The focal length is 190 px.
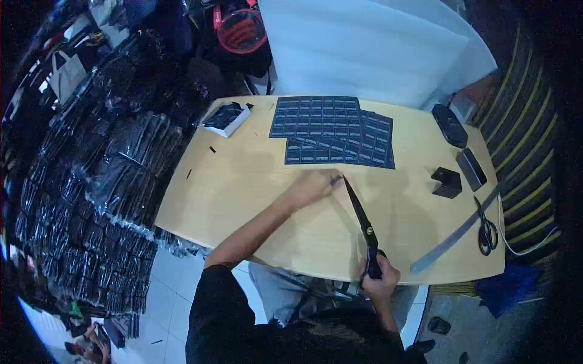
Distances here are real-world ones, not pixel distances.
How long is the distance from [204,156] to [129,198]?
29.4 centimetres

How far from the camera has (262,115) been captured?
620 mm

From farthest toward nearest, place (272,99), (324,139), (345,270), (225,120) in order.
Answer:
(272,99)
(225,120)
(324,139)
(345,270)

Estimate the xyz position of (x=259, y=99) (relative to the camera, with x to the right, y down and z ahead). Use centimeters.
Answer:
(-8.5, -33.4, 68.3)

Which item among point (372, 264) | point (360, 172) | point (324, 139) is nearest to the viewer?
point (372, 264)

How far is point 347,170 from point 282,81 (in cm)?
48.6

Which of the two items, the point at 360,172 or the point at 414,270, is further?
the point at 360,172

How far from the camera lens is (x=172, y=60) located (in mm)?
695

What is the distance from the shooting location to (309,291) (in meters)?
0.557

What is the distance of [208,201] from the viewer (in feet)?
1.642

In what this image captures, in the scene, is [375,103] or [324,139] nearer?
[324,139]

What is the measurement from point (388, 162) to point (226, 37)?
78.2cm

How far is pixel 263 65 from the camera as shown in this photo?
860 mm

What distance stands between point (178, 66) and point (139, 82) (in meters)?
0.228

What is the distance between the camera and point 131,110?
24.49 inches

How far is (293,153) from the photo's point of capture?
52.0cm

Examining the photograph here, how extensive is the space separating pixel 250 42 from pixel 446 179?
0.869m

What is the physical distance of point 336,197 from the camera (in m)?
0.434

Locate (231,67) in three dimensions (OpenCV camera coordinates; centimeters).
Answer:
(-27.7, -65.3, 87.5)

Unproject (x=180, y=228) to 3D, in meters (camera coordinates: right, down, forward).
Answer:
(-0.307, 0.138, 0.501)

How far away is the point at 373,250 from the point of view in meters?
0.316

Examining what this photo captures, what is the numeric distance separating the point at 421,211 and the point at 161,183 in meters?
0.783

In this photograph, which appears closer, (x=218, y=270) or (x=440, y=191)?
(x=218, y=270)
